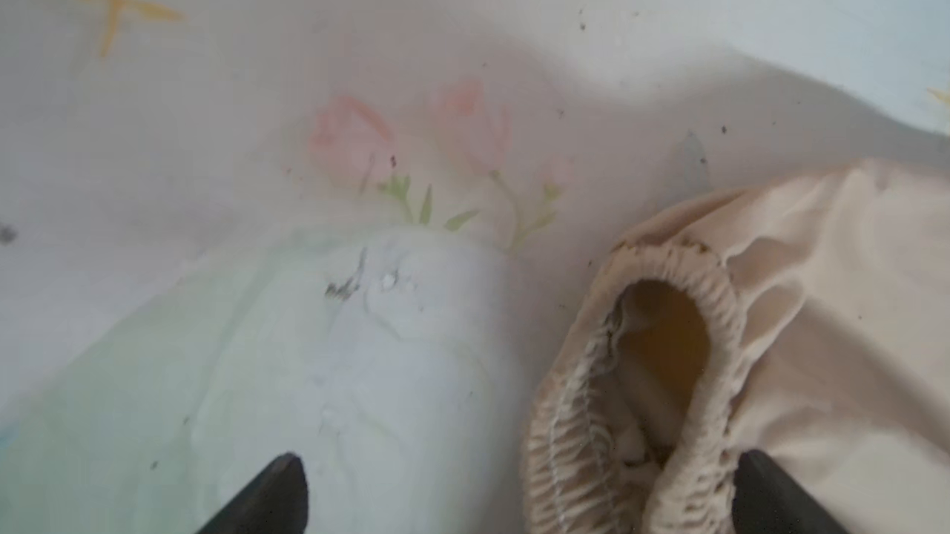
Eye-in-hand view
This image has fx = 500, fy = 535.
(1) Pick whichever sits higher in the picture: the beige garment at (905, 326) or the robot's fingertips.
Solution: the beige garment at (905, 326)
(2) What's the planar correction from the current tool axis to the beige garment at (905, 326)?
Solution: right: 148 millimetres, down: 38 millimetres
